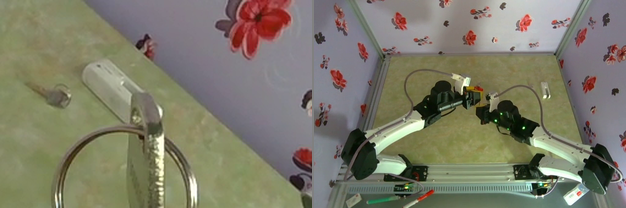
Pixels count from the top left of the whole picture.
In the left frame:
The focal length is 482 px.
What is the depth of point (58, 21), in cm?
66.9
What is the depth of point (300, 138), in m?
0.67
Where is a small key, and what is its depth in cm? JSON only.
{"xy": [59, 93], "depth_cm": 55.2}
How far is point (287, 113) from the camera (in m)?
0.67
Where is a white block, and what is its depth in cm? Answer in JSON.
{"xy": [112, 82], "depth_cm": 57.5}
